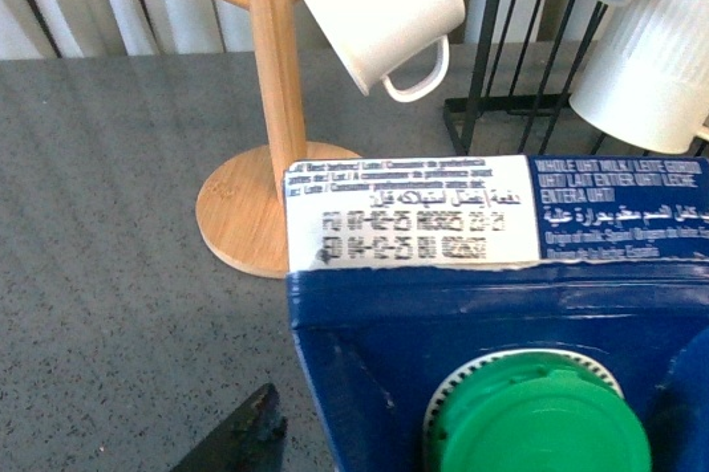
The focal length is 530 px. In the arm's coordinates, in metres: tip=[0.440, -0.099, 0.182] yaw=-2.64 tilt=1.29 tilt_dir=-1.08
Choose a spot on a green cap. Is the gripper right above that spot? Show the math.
Green cap: pixel (534, 463)
Where the gripper would land: (447, 391)
Offset right in the picture ≈ 0.007 m
Offset up in the picture ≈ -0.024 m
Picture right, in the arm's axes = (cos(yaw), sin(yaw)) = (cos(-2.64), sin(-2.64)) = (-0.877, -0.481)
Picture up, in the arm's axes = (-sin(yaw), cos(yaw)) = (0.481, -0.877)
Move = offset right × picture right + offset up × picture up = 0.007 × (-0.877, -0.481) + (-0.024) × (0.481, -0.877) = (-0.018, 0.018) m
Goal = tip + move = (0.440, -0.099) + (-0.018, 0.018) = (0.422, -0.081) m
Length of the move = √((-0.018)² + 0.018²) = 0.025 m
Lined up (within 0.02 m)? 0.025 ≥ 0.02, so no
